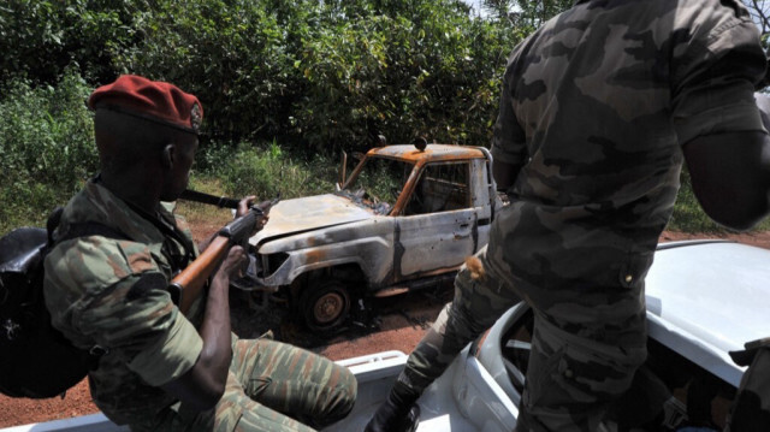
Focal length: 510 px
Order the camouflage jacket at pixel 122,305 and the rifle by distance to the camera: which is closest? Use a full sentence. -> Of the camouflage jacket at pixel 122,305 and the rifle, nearest the camera position is the camouflage jacket.
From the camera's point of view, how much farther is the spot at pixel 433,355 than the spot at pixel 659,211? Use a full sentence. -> With the spot at pixel 659,211 set to zero depth, the spot at pixel 433,355 sits at 45.5 centimetres.
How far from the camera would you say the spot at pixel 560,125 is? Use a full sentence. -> The range from the camera to the spot at pixel 560,125 is 118.5 centimetres.
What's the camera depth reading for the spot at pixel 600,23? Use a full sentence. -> The camera's distance to the spot at pixel 600,23 comes out to 113.9 centimetres.
